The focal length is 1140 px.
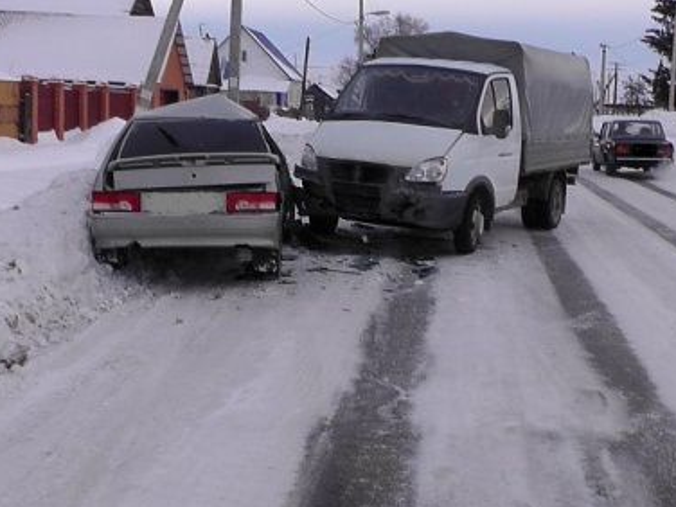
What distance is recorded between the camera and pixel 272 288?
34.3ft

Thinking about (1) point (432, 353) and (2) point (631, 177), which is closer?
(1) point (432, 353)

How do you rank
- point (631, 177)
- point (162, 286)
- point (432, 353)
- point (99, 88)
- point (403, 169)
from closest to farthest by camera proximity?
point (432, 353) → point (162, 286) → point (403, 169) → point (631, 177) → point (99, 88)

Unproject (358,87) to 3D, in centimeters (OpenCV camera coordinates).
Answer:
(25, -202, 1383)

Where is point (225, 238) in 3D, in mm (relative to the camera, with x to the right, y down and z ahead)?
(-988, -134, 10039)

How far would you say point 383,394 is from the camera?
7027mm

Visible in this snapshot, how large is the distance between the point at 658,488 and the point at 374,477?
134 centimetres

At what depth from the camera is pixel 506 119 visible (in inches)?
546

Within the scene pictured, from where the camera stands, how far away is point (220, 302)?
9699 millimetres

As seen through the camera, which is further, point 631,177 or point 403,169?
point 631,177

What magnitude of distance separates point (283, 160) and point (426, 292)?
2.17 metres

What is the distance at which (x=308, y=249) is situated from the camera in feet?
42.5

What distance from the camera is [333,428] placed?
248 inches

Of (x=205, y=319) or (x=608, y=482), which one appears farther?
(x=205, y=319)

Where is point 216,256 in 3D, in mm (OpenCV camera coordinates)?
(-1250, 28, 11765)

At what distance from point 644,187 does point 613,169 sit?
18.5 ft

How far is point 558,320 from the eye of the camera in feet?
30.8

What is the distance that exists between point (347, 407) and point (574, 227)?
10.6 m

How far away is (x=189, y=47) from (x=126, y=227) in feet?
224

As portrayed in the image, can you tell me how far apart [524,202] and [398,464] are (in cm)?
990

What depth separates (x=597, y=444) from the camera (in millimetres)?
6100

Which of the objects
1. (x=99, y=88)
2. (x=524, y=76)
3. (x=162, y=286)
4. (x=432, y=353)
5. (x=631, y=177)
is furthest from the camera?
(x=99, y=88)

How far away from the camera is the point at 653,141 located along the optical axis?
32.3 metres
